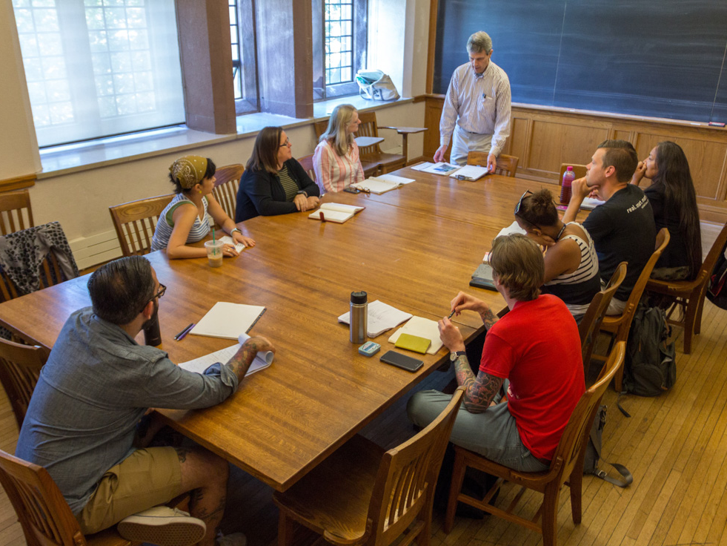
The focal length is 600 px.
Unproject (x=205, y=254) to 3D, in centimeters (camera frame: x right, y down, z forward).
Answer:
(-81, -10, 308)

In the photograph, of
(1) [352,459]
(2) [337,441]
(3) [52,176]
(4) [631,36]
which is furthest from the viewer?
(4) [631,36]

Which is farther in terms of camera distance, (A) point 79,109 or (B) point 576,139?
(B) point 576,139

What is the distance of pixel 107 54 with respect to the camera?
188 inches

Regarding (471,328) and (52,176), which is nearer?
(471,328)

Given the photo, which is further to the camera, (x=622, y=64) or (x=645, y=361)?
(x=622, y=64)

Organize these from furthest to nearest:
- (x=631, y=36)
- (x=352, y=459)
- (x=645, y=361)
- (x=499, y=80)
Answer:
(x=631, y=36)
(x=499, y=80)
(x=645, y=361)
(x=352, y=459)

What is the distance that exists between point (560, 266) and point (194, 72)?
151 inches

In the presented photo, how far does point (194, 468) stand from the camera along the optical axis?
1.96m

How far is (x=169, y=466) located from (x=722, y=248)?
3194 mm

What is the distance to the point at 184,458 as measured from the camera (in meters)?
1.97

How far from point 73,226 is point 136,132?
1220mm

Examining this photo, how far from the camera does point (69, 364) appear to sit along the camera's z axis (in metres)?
1.78

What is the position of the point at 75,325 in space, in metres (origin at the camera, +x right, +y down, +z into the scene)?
(-0.88, 0.16, 1.85)

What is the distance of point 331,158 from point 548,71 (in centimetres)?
344

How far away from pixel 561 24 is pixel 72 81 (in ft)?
15.9

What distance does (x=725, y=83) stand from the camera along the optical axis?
223 inches

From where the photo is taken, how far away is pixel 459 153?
5683 mm

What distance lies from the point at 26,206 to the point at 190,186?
1377 millimetres

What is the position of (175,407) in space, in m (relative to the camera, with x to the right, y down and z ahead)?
(-0.57, 0.41, 1.84)

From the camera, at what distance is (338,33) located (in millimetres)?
7024

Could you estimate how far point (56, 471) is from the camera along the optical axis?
5.75ft

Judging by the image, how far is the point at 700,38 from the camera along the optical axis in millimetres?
5713
